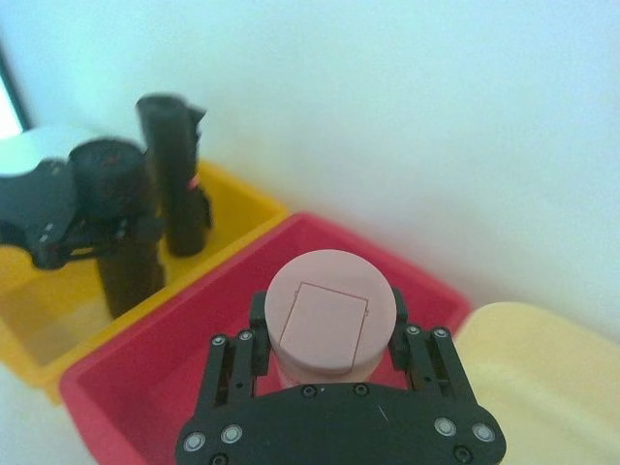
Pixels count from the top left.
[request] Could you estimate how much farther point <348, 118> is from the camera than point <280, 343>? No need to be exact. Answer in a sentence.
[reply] Subtracting the depth of point <280, 343> from that of point <348, 118> gives 20 centimeters.
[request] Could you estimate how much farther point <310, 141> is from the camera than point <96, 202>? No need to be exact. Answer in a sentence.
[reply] Subtracting the depth of point <96, 202> from that of point <310, 141> gives 14 centimeters.
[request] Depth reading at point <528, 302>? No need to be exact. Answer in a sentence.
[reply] The range from the camera to point <528, 302> is 31 centimeters.
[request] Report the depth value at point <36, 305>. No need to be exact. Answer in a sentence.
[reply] The distance between the camera and point <36, 305> comes out to 34 centimeters.
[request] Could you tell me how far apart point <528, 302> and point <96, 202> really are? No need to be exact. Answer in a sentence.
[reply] The distance from point <528, 302> to point <96, 202> is 33 centimeters.
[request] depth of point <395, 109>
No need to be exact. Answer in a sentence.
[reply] Point <395, 109> is at a depth of 30 centimeters.
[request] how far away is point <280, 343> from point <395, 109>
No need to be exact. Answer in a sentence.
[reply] The distance separating point <395, 109> and point <280, 343> is roughly 23 centimeters.
